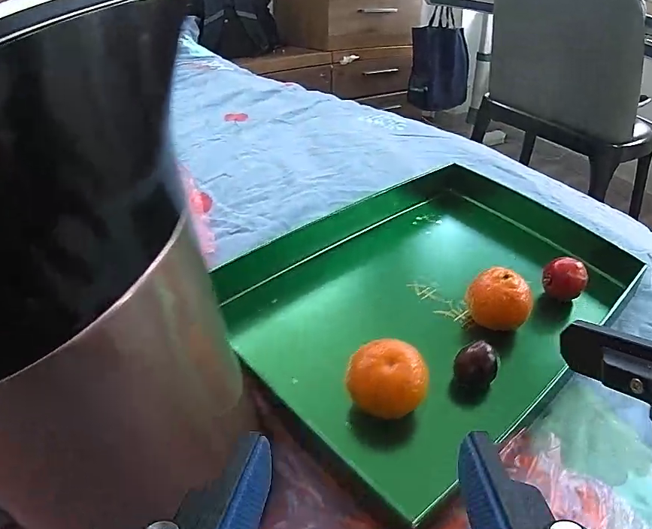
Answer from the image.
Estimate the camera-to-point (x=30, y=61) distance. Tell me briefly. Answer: Estimated at 7.5 centimetres.
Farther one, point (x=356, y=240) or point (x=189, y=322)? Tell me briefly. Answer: Point (x=356, y=240), by depth.
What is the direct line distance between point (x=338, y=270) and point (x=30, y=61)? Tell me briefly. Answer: About 30.3 centimetres apart.
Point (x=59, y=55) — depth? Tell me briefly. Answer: Depth: 8.0 centimetres.
